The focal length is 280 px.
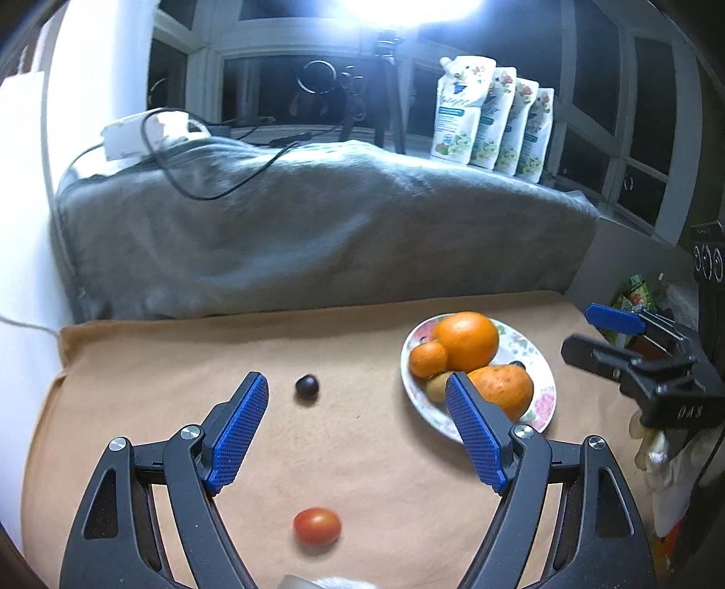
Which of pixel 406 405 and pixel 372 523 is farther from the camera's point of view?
pixel 406 405

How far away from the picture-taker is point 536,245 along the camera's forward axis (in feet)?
1.177

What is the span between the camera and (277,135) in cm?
81.2

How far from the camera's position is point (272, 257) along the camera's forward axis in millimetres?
270

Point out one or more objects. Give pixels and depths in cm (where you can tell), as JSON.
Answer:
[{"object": "grey blanket-covered hump", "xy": [317, 227], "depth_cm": 26.9}, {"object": "red tomato", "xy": [316, 526], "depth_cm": 13.9}, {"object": "flowered white plate", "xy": [542, 376], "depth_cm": 25.6}, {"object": "white power adapter", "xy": [136, 134]}]

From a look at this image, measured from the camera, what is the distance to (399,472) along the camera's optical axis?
0.652 feet

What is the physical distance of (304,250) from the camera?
0.274 m

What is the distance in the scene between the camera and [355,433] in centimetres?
22.7

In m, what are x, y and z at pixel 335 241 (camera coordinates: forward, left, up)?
(0.276, 0.022, 0.060)

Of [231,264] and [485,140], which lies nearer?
[231,264]

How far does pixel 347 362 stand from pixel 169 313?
0.221 m

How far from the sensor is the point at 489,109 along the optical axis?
39.3 centimetres

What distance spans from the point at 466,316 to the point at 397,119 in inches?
10.76

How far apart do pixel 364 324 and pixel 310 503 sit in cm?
21.1

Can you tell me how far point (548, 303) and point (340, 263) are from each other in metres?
0.375

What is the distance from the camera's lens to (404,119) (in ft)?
2.859

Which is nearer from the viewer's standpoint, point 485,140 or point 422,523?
point 422,523

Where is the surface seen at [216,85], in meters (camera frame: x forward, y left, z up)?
(0.649, 0.484, 0.741)
